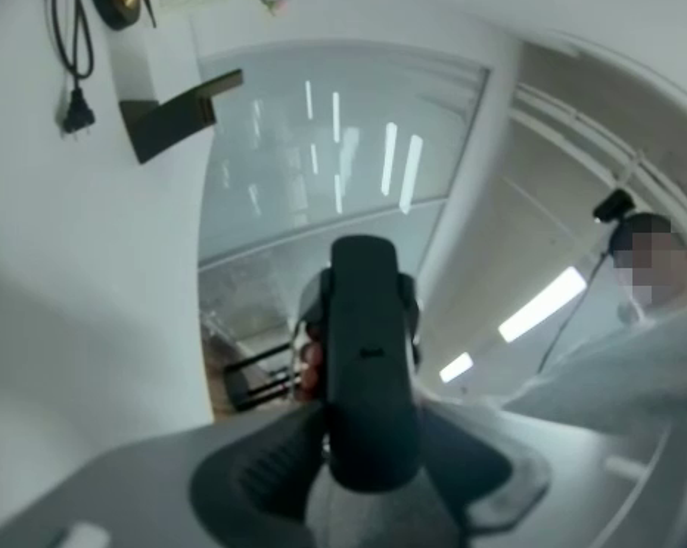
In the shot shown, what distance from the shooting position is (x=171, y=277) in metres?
0.270

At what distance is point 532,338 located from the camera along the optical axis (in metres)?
1.845

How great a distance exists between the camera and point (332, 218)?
1.588 m

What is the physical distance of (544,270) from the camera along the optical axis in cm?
160.3

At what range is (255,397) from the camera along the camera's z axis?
2101 millimetres

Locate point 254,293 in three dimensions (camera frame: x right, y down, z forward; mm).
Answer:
(-761, 162, 1848)

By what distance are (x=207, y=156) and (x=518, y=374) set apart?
337.0 cm

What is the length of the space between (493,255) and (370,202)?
60.19 inches

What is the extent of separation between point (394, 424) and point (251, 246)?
158.1 centimetres

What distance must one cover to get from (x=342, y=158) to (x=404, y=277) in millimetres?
1348

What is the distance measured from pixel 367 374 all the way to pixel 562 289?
235.4 cm

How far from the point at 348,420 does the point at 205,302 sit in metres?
1.992

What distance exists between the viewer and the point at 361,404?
0.297ft

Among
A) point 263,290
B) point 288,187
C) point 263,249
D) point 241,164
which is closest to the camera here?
point 241,164

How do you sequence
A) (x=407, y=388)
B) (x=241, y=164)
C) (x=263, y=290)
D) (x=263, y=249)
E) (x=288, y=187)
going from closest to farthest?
(x=407, y=388)
(x=241, y=164)
(x=288, y=187)
(x=263, y=249)
(x=263, y=290)

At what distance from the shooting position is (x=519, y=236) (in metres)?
1.760

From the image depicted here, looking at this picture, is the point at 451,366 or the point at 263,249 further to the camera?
the point at 451,366

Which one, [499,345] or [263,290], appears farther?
[499,345]

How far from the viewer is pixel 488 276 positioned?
220.2 centimetres

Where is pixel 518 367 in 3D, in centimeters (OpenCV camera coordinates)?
(210.7, 112.6, 205.7)

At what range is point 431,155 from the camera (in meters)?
1.441

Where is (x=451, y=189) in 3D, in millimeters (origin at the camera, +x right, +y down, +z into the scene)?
(922, -757, 1737)

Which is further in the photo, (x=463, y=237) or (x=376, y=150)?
(x=463, y=237)
